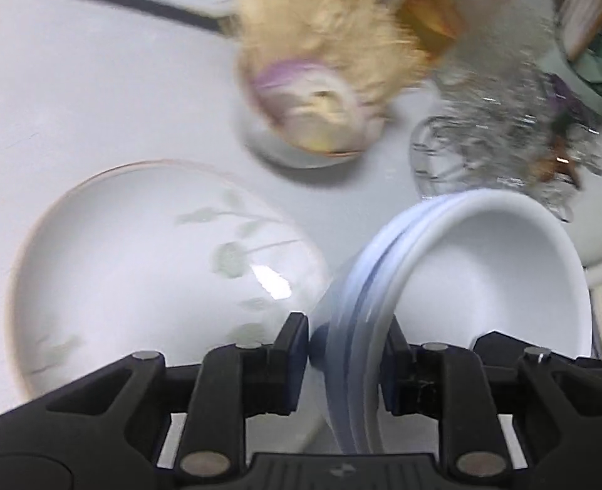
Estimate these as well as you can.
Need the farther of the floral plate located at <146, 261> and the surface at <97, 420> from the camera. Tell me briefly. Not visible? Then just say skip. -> The floral plate located at <146, 261>, by depth.
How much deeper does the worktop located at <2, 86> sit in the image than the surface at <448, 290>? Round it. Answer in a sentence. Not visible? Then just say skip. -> That's about 0.08 meters.
